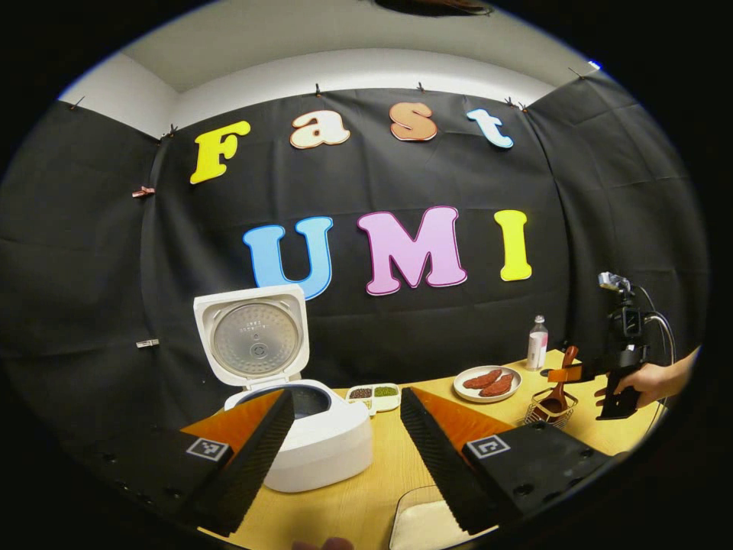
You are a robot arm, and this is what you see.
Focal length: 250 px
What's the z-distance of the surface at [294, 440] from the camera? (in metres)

0.242 m

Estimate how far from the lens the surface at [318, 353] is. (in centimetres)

81.8 cm

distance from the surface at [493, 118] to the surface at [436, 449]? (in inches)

52.8 in

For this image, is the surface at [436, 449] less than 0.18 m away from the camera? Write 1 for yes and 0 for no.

1

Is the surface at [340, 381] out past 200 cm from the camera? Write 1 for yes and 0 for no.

0

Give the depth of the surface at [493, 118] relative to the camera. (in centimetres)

82.4 cm

